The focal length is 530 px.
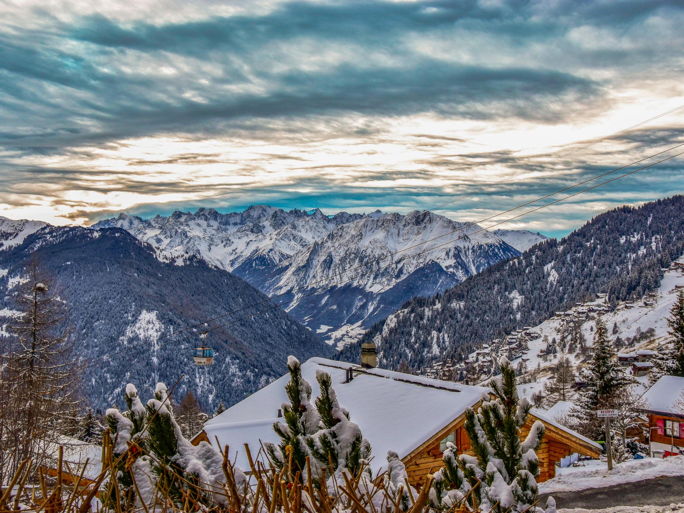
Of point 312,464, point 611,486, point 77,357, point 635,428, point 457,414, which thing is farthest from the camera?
point 635,428

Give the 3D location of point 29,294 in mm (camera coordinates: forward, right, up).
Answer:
(18938, -11187, -1344)

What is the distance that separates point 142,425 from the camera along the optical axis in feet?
8.51

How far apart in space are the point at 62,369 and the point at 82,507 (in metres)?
24.3

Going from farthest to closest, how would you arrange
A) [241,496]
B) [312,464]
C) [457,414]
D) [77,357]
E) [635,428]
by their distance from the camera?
[635,428]
[77,357]
[457,414]
[312,464]
[241,496]

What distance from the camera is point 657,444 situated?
32000 mm

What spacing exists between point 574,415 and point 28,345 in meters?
29.3

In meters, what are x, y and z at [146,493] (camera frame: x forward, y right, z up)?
(2.18, -0.81, -0.97)

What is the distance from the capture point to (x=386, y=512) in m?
2.03

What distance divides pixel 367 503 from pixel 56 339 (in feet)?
63.6

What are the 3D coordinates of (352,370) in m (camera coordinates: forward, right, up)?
(17.39, 0.36, -3.75)

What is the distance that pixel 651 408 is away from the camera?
31406mm

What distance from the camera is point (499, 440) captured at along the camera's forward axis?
4090mm

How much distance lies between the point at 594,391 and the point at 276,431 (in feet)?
103

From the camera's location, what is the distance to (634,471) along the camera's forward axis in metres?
16.8

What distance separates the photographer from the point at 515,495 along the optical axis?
361cm

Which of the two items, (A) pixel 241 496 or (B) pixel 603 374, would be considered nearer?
(A) pixel 241 496

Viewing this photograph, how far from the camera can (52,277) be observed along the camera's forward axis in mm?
21094

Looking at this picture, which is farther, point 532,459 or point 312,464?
point 532,459

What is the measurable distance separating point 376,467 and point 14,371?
13.7 meters

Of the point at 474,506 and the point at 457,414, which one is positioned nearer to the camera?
the point at 474,506

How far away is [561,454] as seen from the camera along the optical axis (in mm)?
13336

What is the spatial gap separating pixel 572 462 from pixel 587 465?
8.89 feet
